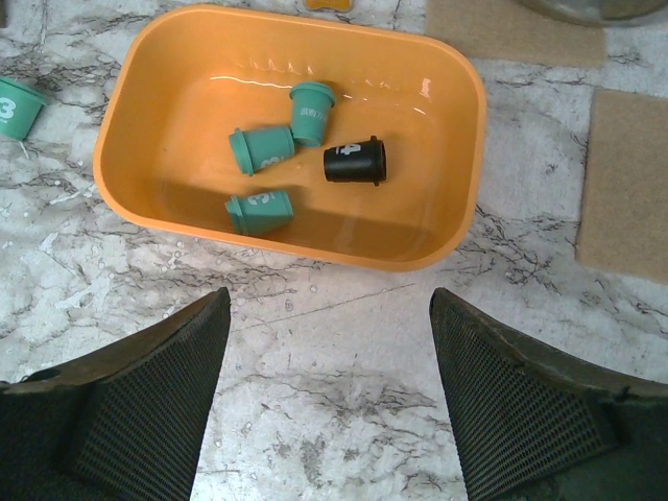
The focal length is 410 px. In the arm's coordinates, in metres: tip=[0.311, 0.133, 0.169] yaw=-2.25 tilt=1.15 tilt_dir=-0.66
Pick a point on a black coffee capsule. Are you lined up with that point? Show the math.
Black coffee capsule: at (358, 162)
Going straight down, the gripper lands at: (335, 335)
Gap right in the picture ≈ 0.017 m
Gap up in the picture ≈ 0.118 m
Picture right, in the arm's axes = (cos(yaw), sin(yaw)) = (cos(-2.25), sin(-2.25)) = (-0.628, -0.778)
Picture up, in the arm's axes = (-sin(yaw), cos(yaw)) = (0.778, -0.628)
Move = gap right × picture right + gap up × picture up = 0.017 × (-0.628, -0.778) + 0.118 × (0.778, -0.628) = (0.081, -0.087) m
Target = tip + move = (0.311, 0.133) + (0.081, -0.087) = (0.392, 0.046) m
Distance to move = √(0.081² + (-0.087)²) = 0.119 m
Lined up (within 0.02 m)? 0.119 ≥ 0.02, so no
